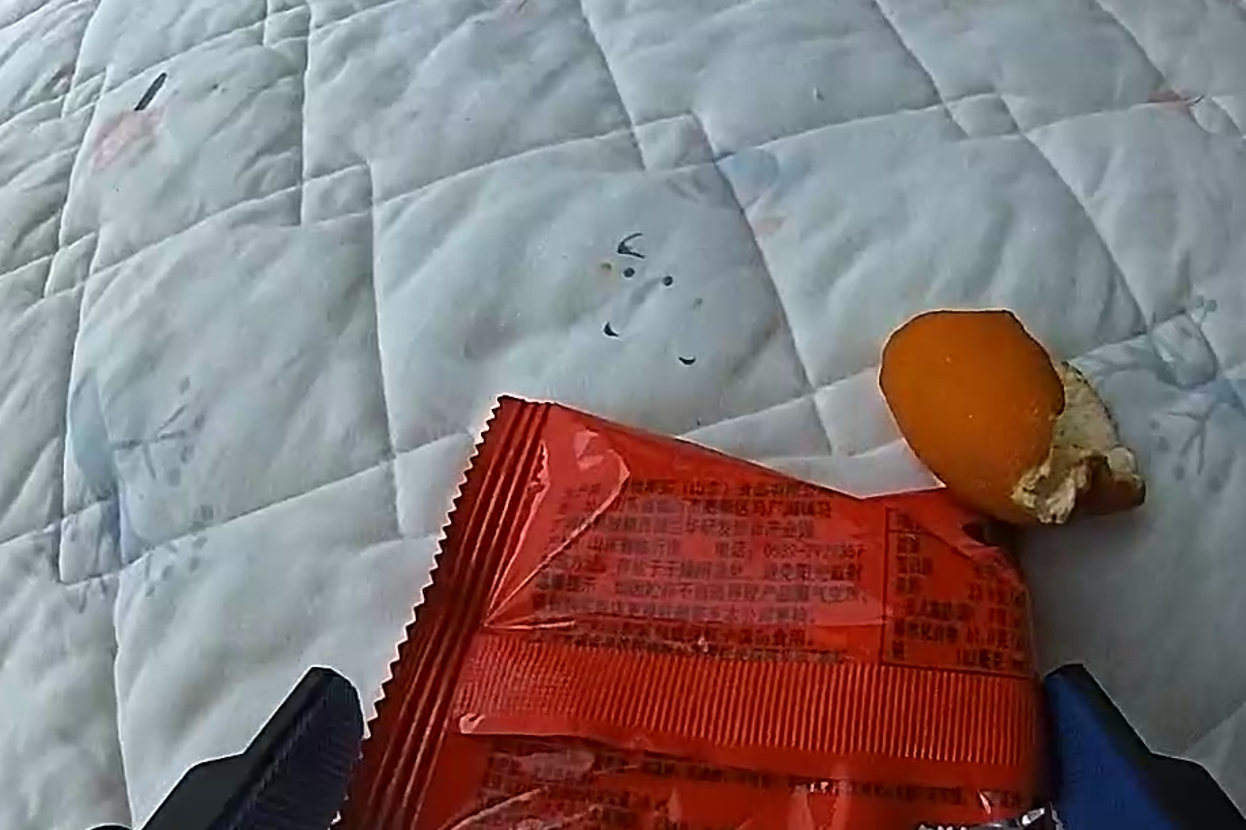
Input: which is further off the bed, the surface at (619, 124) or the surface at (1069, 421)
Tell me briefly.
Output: It's the surface at (1069, 421).
